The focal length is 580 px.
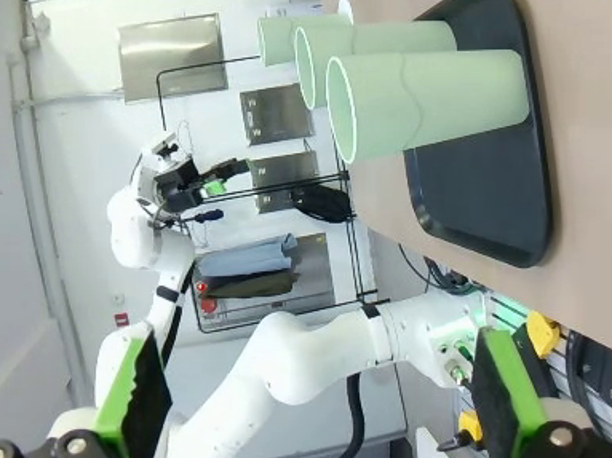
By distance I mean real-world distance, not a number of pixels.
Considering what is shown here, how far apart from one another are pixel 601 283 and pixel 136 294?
4249 millimetres

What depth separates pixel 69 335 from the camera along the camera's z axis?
13.809 ft

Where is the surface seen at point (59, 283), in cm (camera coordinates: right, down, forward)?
(-186.8, 43.3, 414.4)

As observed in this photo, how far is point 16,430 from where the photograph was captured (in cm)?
302.7

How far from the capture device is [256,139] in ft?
14.059

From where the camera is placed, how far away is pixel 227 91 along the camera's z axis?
4.247 meters

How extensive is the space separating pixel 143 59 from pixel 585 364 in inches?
161.06

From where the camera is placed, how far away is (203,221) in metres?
4.281

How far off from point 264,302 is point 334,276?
1.903ft

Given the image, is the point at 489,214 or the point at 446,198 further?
the point at 446,198

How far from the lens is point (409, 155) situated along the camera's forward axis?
75.6 cm

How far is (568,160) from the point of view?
0.419 m

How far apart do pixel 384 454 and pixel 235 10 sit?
3961 mm

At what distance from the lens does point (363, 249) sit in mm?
4471

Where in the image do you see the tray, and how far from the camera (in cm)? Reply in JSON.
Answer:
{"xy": [502, 185], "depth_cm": 53.0}

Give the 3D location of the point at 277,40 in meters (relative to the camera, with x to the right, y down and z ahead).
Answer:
(-0.048, -0.309, 0.917)

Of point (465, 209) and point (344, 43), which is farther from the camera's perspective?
point (465, 209)

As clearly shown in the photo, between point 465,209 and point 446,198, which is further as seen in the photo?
point 446,198
